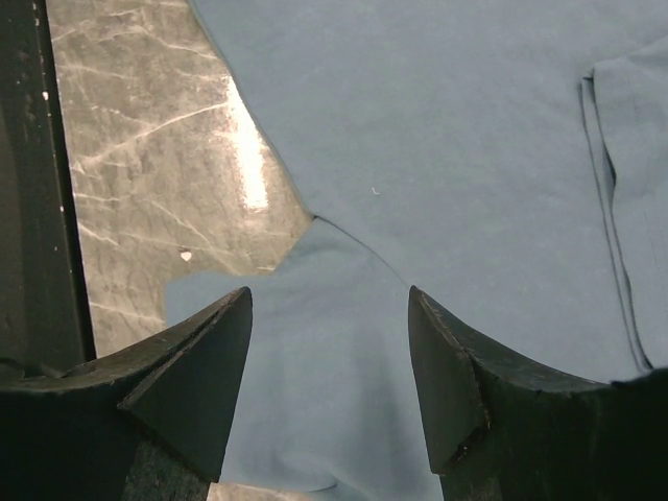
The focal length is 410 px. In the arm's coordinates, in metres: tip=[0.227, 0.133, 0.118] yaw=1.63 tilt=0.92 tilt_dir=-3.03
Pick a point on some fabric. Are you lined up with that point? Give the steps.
Fabric: pixel (421, 120)
Going straight down, the gripper lands at: (347, 285)
Offset right in the picture ~ 0.046 m
Offset up in the picture ~ 0.103 m
Picture right, in the arm's axes = (cos(yaw), sin(yaw)) = (cos(1.63), sin(1.63)) = (-0.059, 0.998)
Picture up, in the arm's axes = (-sin(yaw), cos(yaw)) = (-0.998, -0.059)
Move = offset right * picture right + offset up * picture up = 0.046 * (-0.059, 0.998) + 0.103 * (-0.998, -0.059) = (-0.106, 0.040) m
Target = tip + move = (0.227, 0.133) + (-0.106, 0.040) = (0.121, 0.173) m
Length of the move = sqrt((-0.106)**2 + 0.040**2) = 0.113 m
Lined up (within 0.02 m)? 0.113 >= 0.02, so no
